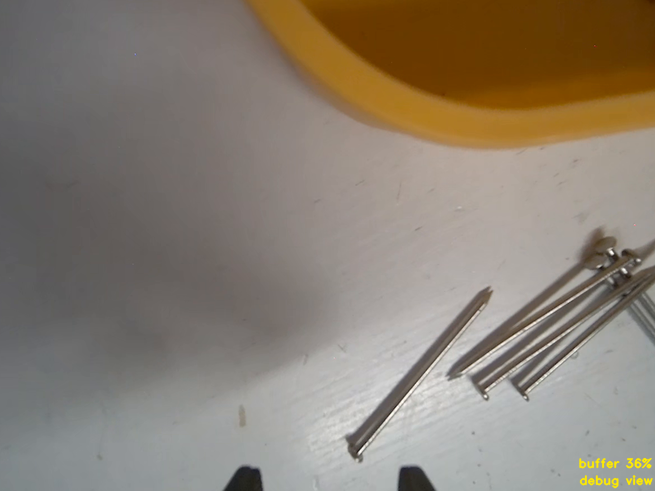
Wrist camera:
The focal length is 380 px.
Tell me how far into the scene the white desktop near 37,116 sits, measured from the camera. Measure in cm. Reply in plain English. Somewhere near 12 cm.
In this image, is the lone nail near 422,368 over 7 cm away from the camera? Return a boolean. True
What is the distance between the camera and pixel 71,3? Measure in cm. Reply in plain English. Looks like 11 cm.
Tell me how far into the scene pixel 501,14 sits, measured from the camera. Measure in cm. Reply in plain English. Looks like 12 cm.
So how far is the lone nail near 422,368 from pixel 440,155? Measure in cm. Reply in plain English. Roughly 7 cm in a straight line.
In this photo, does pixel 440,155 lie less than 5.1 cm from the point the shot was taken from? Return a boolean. False
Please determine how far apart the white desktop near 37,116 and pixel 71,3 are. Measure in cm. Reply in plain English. My estimate is 3 cm.
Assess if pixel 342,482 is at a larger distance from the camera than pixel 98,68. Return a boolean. True
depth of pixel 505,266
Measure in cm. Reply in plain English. About 13 cm from the camera.
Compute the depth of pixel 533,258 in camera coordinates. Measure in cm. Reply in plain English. 13 cm, roughly.
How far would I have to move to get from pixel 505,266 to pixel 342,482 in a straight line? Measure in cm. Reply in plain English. Best guess: 10 cm.
